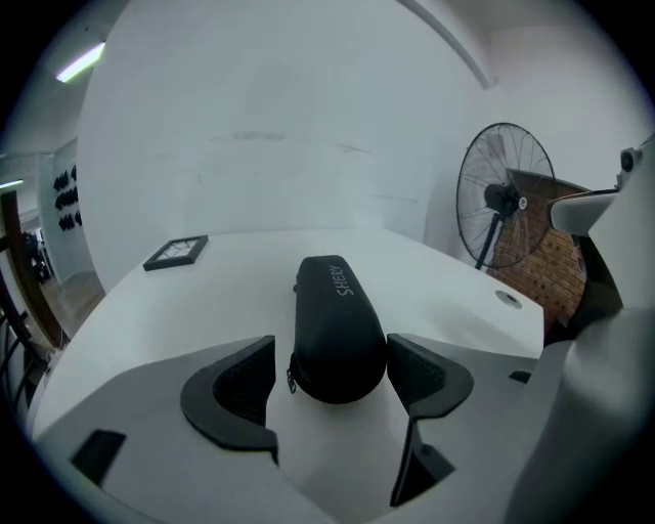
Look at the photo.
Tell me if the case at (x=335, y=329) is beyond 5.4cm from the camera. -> yes
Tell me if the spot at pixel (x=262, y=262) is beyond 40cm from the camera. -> no
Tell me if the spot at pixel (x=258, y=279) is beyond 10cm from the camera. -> yes
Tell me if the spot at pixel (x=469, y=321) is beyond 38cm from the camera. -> no
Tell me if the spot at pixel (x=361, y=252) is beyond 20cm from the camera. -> yes
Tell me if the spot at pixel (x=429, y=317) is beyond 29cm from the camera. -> no
